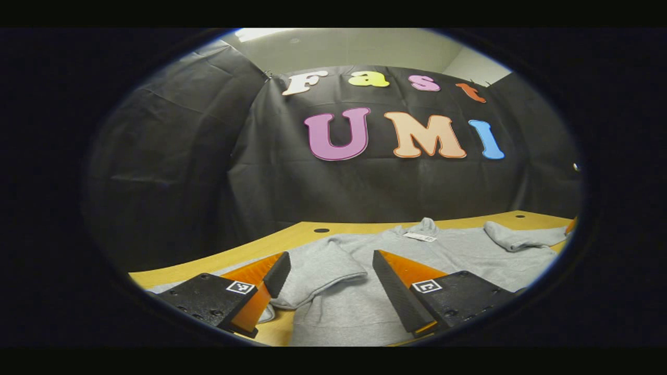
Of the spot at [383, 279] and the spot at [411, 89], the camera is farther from the spot at [411, 89].
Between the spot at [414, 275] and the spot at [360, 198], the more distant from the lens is the spot at [360, 198].
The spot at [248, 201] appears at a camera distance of 28.1 inches.
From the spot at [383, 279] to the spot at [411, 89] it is 35.8 inches.
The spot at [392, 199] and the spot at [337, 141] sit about 13.9 inches from each other.
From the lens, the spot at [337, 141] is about 26.4 inches away.
